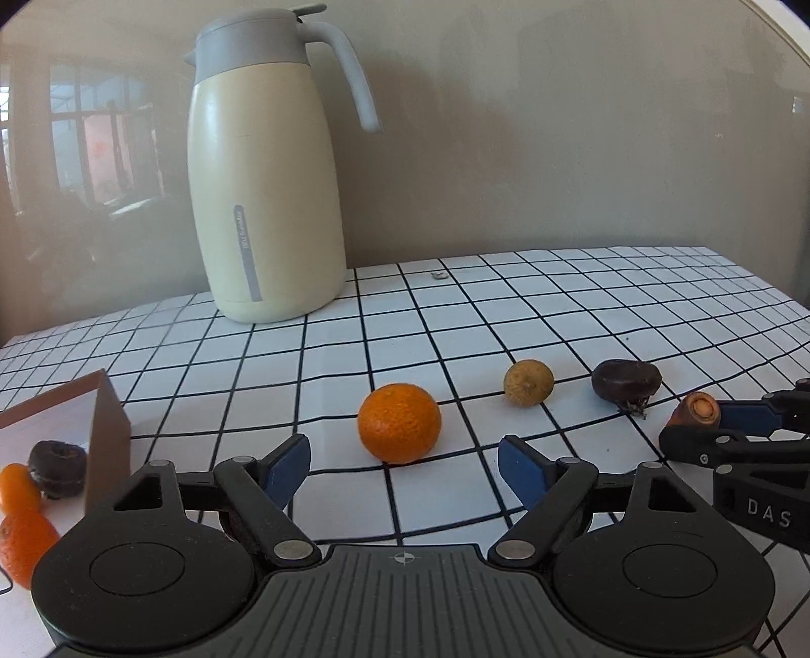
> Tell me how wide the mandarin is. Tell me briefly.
4.0 cm wide.
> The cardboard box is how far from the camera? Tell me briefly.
Maybe 15.2 cm.
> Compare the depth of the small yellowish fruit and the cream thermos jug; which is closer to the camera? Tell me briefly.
The small yellowish fruit is the nearer one.
